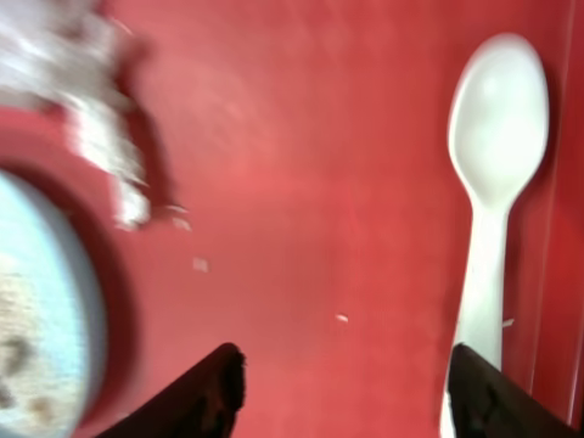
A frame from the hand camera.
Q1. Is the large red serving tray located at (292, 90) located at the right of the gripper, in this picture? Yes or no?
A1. No

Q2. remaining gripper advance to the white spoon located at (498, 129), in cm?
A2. Around 7.1 cm to go.

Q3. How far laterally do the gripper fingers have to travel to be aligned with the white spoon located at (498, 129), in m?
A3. Just about 0.055 m to the right.

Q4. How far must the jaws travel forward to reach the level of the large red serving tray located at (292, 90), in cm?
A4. 10.5 cm ahead.

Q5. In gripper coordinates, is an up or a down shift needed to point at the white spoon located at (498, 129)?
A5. It's up.

